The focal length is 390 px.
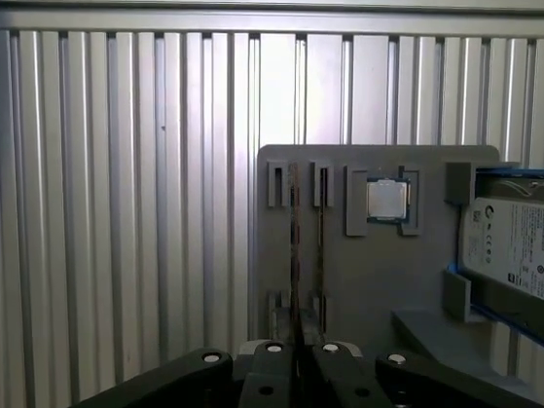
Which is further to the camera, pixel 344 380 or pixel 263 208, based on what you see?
pixel 263 208

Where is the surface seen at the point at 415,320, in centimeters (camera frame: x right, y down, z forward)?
(11.6, 9.5, 31.4)

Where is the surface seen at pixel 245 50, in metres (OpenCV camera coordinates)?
(-0.022, -0.128, 0.317)

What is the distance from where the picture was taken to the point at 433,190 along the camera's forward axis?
0.33 m

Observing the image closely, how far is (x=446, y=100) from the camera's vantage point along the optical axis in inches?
12.84

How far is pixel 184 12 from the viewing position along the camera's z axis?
1.028 ft

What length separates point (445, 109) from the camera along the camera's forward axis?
327mm

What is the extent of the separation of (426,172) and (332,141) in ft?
0.27

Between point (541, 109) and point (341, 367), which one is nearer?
point (341, 367)

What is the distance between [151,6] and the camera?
313 mm

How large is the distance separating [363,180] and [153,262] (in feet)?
0.62

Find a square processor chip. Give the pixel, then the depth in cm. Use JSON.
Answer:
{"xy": [388, 200], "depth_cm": 31.6}

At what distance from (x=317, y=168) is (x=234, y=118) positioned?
3.27 inches

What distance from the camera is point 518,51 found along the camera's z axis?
0.33m

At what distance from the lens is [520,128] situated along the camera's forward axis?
33.1cm

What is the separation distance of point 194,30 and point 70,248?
21.2 centimetres

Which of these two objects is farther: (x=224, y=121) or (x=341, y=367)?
(x=224, y=121)

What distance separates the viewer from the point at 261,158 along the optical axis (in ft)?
1.04
